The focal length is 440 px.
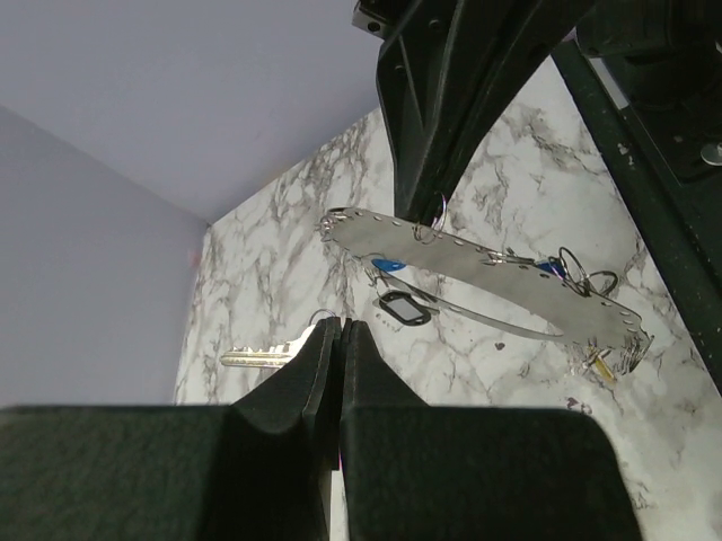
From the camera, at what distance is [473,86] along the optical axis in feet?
0.548

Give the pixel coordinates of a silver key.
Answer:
(261, 357)

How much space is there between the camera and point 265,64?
680mm

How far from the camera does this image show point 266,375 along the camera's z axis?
0.604 m

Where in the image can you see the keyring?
(424, 234)

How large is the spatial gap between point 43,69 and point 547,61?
2.359 ft

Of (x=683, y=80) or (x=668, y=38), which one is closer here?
(x=668, y=38)

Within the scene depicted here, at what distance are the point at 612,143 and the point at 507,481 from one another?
1.552 feet

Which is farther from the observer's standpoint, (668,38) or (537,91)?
(537,91)

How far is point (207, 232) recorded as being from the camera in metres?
0.927

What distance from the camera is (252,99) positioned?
0.729 meters

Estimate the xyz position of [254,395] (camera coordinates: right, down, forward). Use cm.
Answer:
(-2.1, 2.3, 8.5)

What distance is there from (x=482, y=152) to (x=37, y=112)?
716 mm

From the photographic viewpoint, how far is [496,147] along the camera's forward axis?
0.511m

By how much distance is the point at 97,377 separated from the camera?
26.31 inches

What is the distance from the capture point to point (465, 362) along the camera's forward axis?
42.1 centimetres

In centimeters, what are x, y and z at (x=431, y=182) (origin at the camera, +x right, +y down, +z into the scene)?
(2.8, -3.9, 18.4)

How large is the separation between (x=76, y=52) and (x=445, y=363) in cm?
68.7

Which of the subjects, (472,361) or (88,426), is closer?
(88,426)
